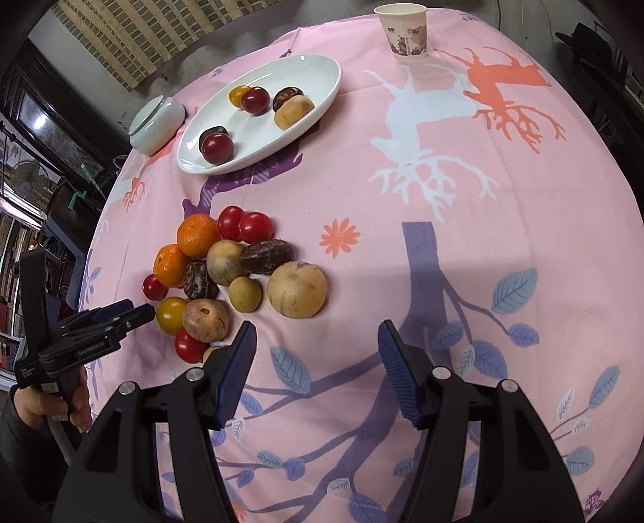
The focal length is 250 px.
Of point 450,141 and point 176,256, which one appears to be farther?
point 176,256

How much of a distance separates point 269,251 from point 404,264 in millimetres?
99

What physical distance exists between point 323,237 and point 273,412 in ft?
0.488

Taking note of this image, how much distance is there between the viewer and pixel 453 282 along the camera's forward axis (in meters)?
0.155

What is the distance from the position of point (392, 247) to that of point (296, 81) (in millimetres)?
296

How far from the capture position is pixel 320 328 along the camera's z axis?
0.584 ft

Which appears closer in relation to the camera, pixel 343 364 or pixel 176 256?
pixel 343 364

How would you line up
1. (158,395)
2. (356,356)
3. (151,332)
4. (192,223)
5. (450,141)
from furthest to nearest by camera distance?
(151,332)
(192,223)
(450,141)
(356,356)
(158,395)

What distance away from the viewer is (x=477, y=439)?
11.1 centimetres

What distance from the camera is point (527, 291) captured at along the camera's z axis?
0.424 ft

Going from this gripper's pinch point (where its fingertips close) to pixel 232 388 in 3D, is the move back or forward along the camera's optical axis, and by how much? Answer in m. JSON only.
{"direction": "back", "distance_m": 0.051}

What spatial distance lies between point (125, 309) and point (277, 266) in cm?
21.6

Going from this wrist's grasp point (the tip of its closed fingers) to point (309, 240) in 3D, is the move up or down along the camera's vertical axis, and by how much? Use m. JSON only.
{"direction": "up", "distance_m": 0.055}

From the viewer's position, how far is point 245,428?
0.167m

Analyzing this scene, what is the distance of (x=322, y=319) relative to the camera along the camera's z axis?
18.0cm

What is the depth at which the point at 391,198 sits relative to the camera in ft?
0.627

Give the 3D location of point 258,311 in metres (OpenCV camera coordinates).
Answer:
(-0.050, 0.041, 0.199)

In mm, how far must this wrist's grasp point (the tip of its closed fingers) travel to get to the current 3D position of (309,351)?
55

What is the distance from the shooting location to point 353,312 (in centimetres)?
17.4

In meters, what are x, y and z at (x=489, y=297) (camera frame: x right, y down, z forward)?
(0.118, 0.024, 0.142)

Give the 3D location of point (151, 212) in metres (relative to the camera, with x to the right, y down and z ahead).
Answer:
(-0.262, -0.080, 0.318)

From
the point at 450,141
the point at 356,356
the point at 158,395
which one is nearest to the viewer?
the point at 158,395

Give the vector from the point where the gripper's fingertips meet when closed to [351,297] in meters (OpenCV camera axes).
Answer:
(0.022, -0.012, 0.049)

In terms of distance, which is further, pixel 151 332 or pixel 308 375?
pixel 151 332

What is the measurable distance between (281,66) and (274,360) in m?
0.415

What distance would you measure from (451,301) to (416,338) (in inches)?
1.39

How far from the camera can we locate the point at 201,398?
0.218 feet
